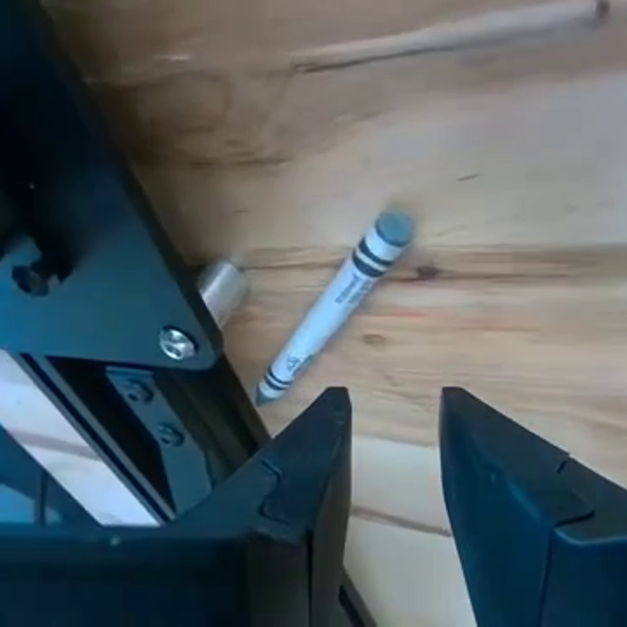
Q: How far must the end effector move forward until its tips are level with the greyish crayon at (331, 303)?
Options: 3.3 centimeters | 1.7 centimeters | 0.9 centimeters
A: 3.3 centimeters
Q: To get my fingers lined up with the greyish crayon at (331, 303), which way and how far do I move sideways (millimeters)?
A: Left: 14 millimeters.
